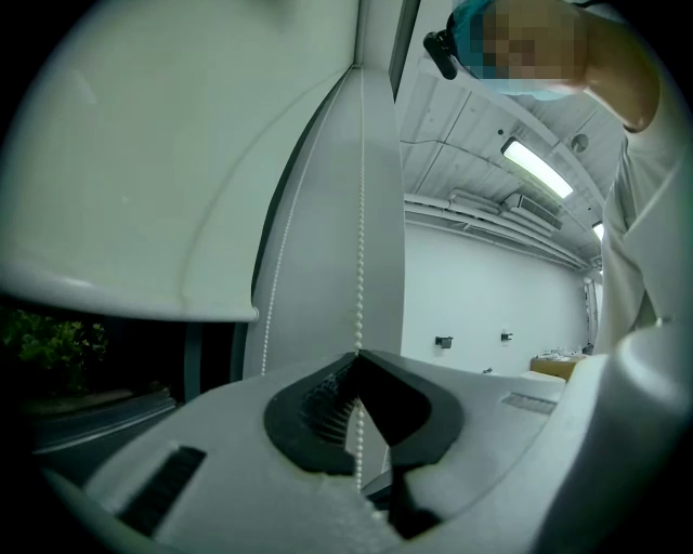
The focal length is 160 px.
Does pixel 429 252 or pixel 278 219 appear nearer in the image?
pixel 278 219

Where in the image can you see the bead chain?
(361, 216)

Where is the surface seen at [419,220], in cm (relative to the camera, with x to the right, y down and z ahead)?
(86.2, -68.8, 185.7)

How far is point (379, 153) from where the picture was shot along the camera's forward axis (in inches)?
12.17

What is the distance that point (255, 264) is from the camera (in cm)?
22.3

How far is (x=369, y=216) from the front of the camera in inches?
10.55

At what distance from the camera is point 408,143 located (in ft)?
4.045

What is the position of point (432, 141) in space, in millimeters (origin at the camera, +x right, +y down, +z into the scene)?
(774, -1258, 1163)

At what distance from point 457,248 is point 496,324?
114.6 cm

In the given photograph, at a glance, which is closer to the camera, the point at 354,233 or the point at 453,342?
the point at 354,233

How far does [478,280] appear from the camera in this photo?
180.3 cm

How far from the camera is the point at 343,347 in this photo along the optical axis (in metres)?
0.215

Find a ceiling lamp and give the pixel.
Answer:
(539, 163)

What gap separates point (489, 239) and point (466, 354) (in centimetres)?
162.1

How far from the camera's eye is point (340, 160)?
0.300 m

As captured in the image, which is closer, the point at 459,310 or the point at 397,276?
the point at 397,276

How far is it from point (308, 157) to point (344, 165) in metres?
0.083

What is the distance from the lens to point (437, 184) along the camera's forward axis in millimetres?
1645

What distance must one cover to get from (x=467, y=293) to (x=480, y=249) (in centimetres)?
71.7
